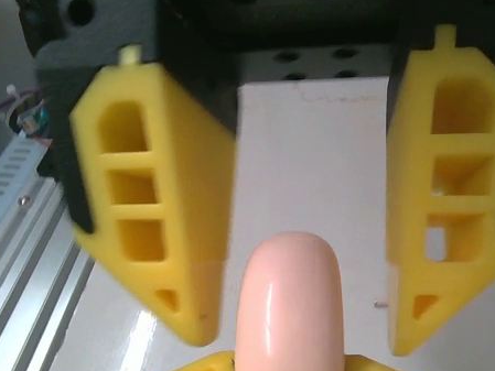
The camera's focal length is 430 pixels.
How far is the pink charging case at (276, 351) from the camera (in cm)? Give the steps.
Real size ≈ 1.9 cm
Opposite edges: (235, 351), (344, 351)
Size in the image = 344 − 235 = 109 px
Depth = focal length × real size ÷ size in the image = 430 × 1.9 ÷ 109 = 7.5 cm
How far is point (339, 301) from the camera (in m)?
0.08
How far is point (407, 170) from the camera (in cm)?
8.0
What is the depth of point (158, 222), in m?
0.10
